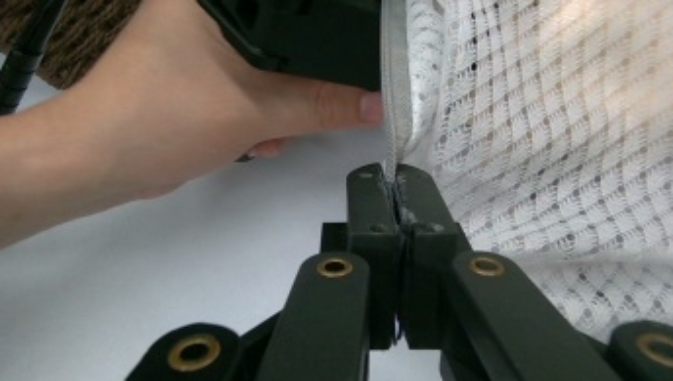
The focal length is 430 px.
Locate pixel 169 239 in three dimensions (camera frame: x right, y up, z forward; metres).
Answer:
(-0.091, -0.027, 0.238)

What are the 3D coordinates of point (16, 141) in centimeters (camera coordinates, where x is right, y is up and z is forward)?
(-11.7, 1.8, 16.2)

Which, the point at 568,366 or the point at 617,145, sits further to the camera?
the point at 617,145

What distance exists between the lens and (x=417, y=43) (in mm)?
116

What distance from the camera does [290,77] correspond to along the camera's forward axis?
0.154 metres

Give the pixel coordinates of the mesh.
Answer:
(583, 129)

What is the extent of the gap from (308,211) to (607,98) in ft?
0.452

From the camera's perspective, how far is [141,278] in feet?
0.764

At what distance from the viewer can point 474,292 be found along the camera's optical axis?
0.214 feet

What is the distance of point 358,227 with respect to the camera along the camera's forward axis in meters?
0.082

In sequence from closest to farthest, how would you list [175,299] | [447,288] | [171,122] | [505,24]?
[447,288]
[505,24]
[171,122]
[175,299]

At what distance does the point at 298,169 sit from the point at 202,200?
2.31 inches

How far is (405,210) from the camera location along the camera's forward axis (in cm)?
8.8

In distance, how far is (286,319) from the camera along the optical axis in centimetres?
6.2

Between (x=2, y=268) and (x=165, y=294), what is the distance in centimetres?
12.8

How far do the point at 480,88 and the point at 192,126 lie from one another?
10.1cm

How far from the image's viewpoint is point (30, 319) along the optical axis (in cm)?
24.8

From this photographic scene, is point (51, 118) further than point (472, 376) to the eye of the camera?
Yes
